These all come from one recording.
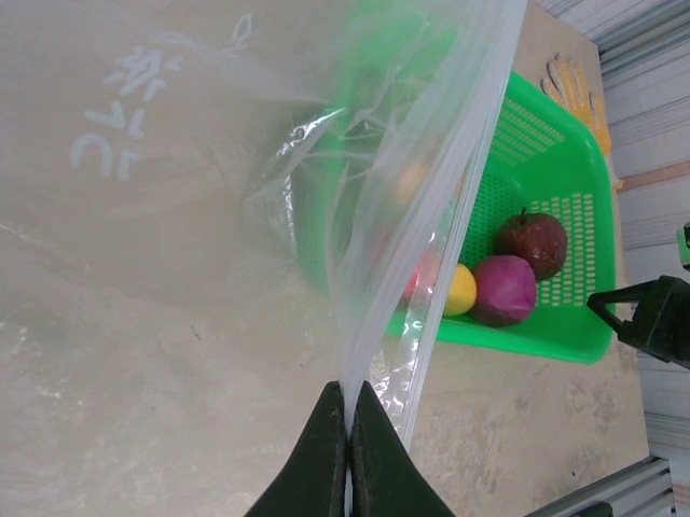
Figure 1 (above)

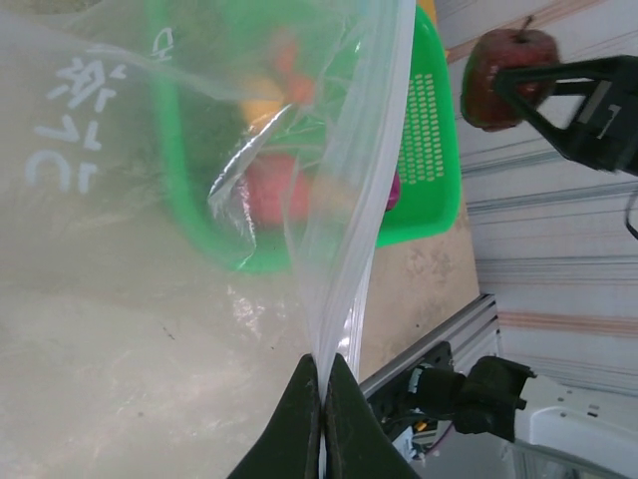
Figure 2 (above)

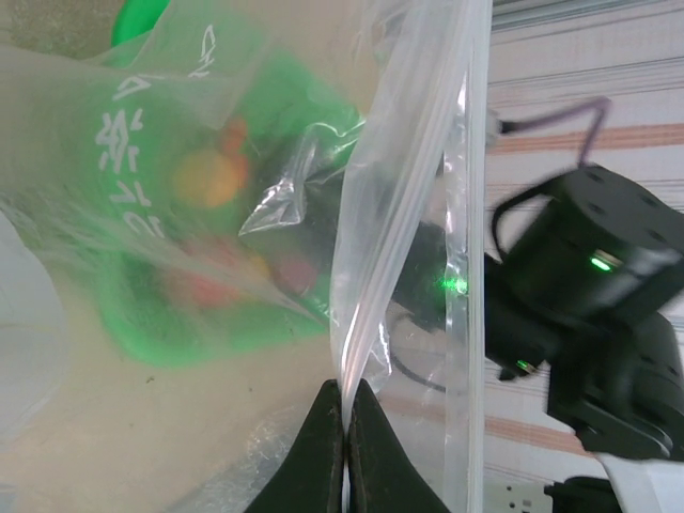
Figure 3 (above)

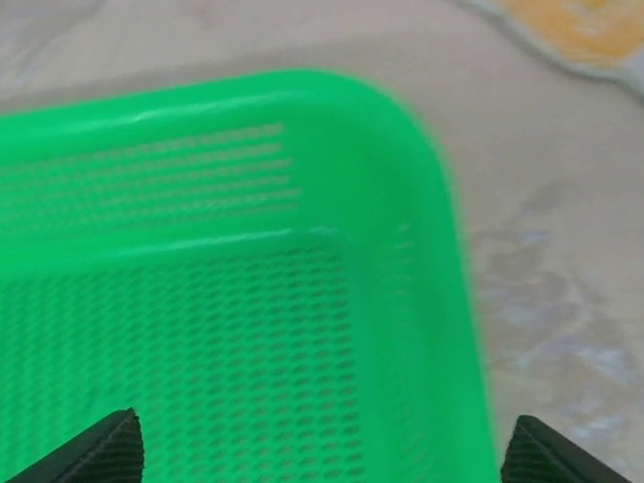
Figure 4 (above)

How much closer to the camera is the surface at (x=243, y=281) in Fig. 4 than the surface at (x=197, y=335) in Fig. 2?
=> 0.044 m
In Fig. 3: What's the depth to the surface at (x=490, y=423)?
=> about 0.781 m
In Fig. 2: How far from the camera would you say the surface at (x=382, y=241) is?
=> about 0.380 m
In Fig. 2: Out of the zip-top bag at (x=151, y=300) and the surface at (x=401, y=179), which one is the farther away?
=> the surface at (x=401, y=179)
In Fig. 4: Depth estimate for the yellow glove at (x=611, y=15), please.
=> about 0.313 m
